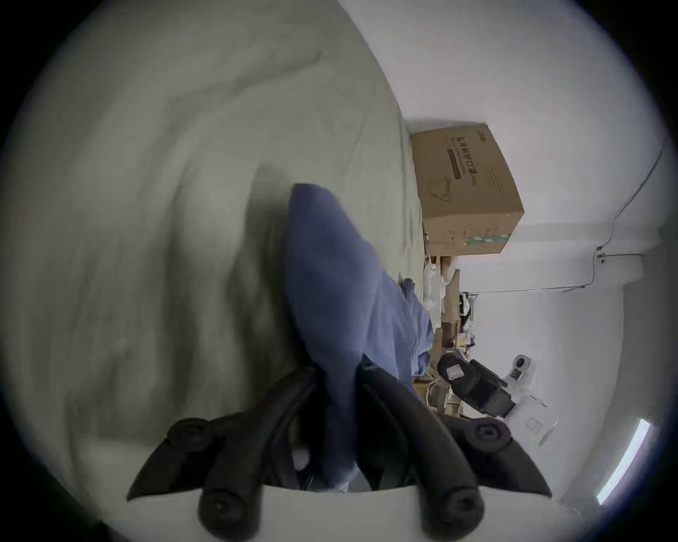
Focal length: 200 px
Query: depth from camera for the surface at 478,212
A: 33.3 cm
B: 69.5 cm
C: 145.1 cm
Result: B
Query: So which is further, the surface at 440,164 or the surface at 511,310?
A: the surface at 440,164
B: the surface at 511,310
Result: B
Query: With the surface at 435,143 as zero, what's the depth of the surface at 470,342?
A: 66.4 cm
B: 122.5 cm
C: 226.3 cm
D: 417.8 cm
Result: B
